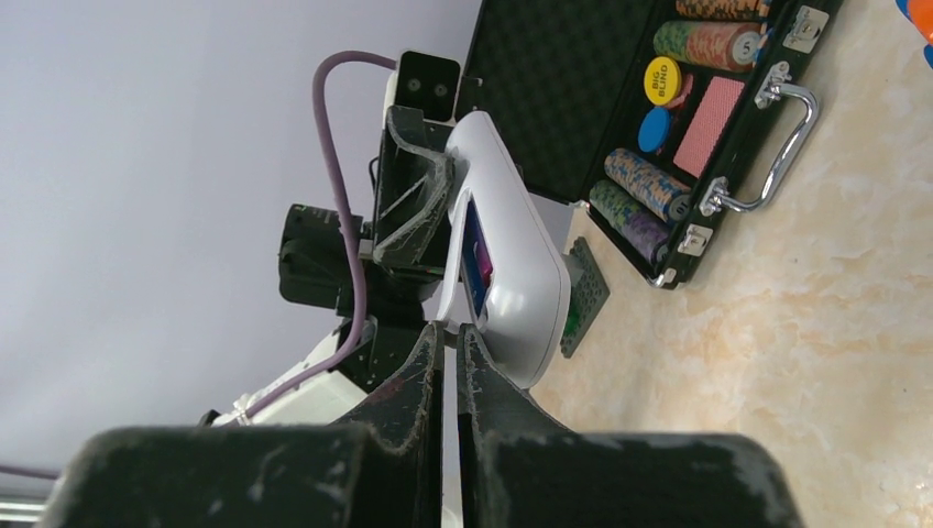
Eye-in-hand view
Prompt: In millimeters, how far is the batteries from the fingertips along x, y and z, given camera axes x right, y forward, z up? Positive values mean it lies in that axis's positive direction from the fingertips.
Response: 8, 10, 23

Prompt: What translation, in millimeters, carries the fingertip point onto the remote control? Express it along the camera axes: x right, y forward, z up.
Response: 17, -7, 28

